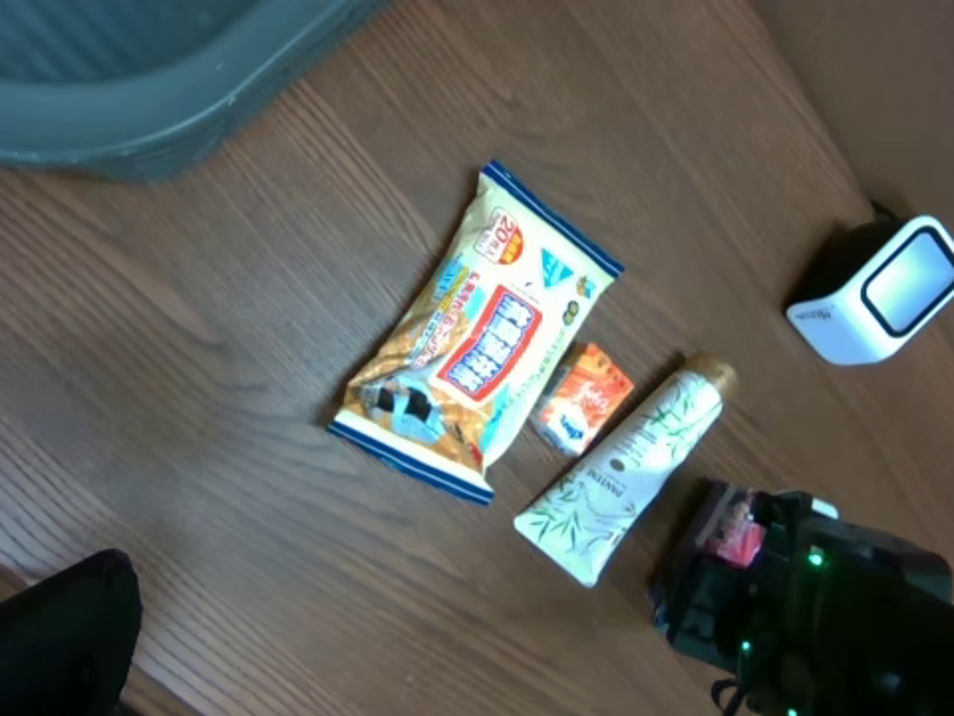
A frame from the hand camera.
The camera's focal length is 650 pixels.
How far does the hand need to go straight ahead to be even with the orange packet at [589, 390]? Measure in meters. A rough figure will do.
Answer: Roughly 0.37 m.
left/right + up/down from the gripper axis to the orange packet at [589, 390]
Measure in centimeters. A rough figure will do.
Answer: It's 9 cm right and 17 cm down in the gripper's frame.
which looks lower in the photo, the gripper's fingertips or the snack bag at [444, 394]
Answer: In the photo, the gripper's fingertips appear lower than the snack bag at [444, 394].
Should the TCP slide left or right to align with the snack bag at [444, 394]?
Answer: Confirmed: left.
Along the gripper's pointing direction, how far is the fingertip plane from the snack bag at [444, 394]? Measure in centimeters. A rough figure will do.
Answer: Around 33 cm to go.
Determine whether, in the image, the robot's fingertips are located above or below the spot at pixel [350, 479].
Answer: In the image, the robot's fingertips are below the spot at pixel [350, 479].
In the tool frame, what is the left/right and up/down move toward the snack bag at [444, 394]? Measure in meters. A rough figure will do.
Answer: Aligning the claw with the snack bag at [444, 394] in the gripper's own frame takes 0.02 m left and 0.15 m down.
